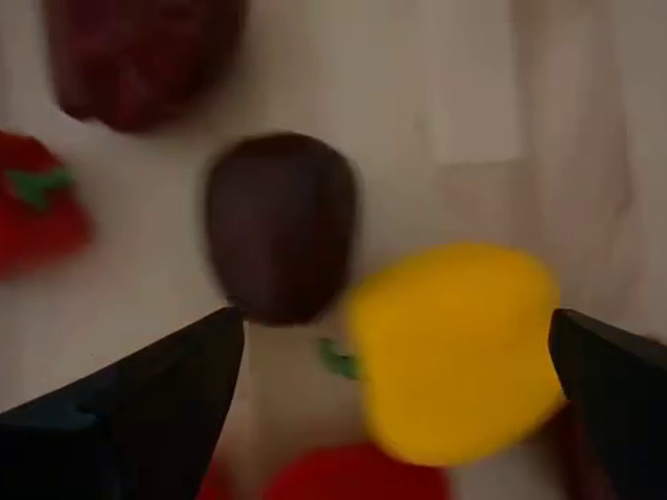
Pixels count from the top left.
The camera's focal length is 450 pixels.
Vertical direction of the yellow pepper from the dark maroon fruit @ column 280, row 221 in the frame: down
The correct sideways move for the gripper to avoid the yellow pepper is to the left.
With the yellow pepper as the reference, the dark maroon fruit @ column 280, row 221 lies to the left in the picture.
